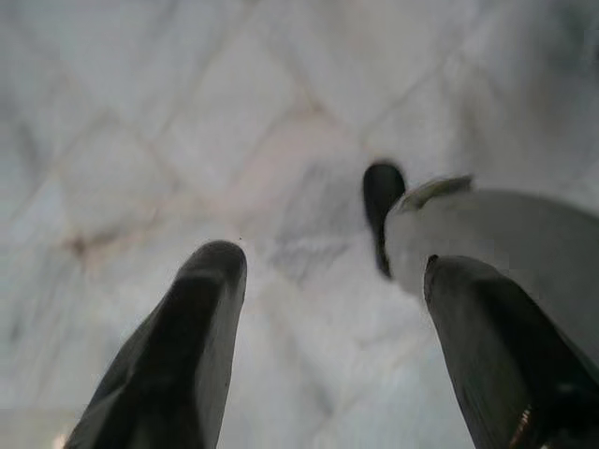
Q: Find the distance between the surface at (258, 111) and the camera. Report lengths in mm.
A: 622
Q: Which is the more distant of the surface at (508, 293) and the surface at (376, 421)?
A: surface at (376, 421)
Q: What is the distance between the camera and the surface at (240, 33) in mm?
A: 619
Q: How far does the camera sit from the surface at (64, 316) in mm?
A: 685
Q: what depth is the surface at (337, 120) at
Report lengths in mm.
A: 616
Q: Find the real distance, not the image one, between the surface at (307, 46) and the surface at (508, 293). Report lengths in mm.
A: 622
